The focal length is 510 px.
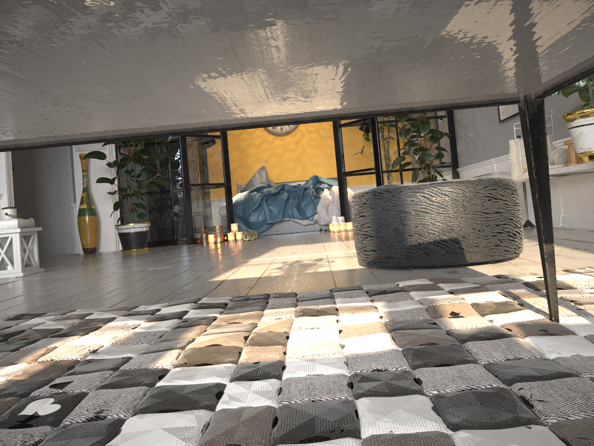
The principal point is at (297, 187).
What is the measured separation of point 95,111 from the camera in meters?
0.80

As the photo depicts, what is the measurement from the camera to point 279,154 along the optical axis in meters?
8.70

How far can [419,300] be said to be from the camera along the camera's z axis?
131 cm

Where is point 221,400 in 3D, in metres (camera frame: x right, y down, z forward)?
(-0.11, 0.30, 0.73)

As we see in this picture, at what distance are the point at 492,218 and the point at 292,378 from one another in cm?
143

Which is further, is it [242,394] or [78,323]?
[78,323]

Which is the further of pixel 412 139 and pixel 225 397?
pixel 412 139

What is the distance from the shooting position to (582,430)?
1.77 feet

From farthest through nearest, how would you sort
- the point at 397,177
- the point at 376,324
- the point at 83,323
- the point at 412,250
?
the point at 397,177, the point at 412,250, the point at 83,323, the point at 376,324

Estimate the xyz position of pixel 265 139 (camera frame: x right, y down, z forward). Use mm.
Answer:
(-537, -827, 8710)

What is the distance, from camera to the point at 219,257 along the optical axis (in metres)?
3.55

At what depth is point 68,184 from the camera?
630 cm

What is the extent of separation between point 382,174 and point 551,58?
4853mm

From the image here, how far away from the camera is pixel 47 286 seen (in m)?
2.65

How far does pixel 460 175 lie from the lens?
588 centimetres

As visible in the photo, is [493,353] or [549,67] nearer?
[549,67]

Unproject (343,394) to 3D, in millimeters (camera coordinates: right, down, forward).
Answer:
(64, 284, 708)

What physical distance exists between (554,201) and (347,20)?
11.9 ft

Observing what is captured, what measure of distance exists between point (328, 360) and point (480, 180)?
1.36m

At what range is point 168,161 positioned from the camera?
606cm

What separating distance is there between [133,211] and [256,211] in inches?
59.1

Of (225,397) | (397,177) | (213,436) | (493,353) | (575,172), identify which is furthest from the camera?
(397,177)

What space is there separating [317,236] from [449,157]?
190cm
